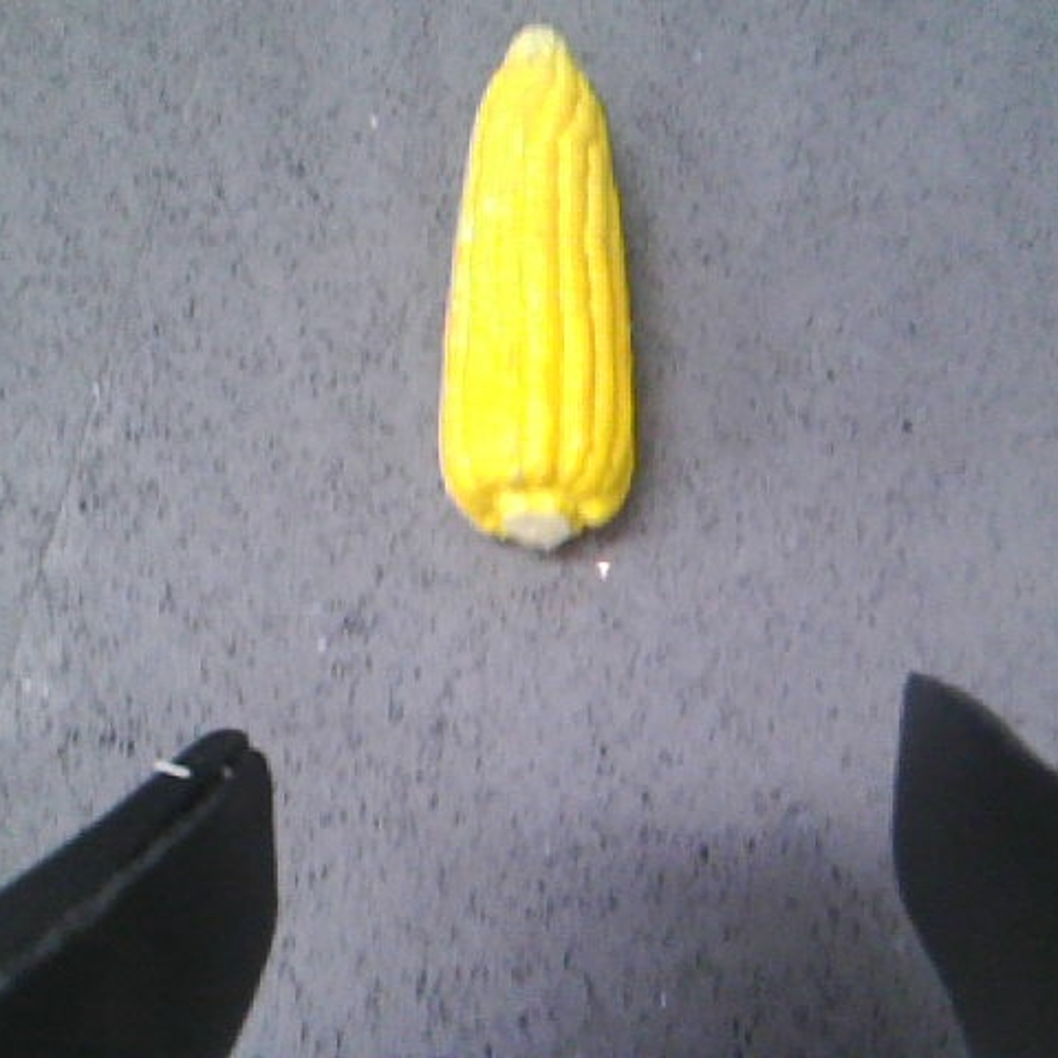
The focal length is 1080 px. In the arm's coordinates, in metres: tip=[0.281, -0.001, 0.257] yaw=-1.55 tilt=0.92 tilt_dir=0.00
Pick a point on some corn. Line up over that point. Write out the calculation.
Corn: pixel (536, 386)
Going straight down, the gripper lands at: (584, 1004)
Error right in the picture ≈ -0.010 m
Error up in the picture ≈ 0.133 m
Picture right, in the arm's axes = (cos(yaw), sin(yaw)) = (cos(-1.55), sin(-1.55)) = (0.021, -1.000)
Picture up, in the arm's axes = (-sin(yaw), cos(yaw)) = (1.000, 0.021)
Move = error right · picture right + error up · picture up = -0.010 · (0.021, -1.000) + 0.133 · (1.000, 0.021) = (0.133, 0.013) m
Target = tip + move = (0.281, -0.001) + (0.133, 0.013) = (0.414, 0.012) m
Length of the move = √(0.133² + 0.013²) = 0.134 m
Lined up already (within 0.02 m)? 0.134 ≥ 0.02, so no
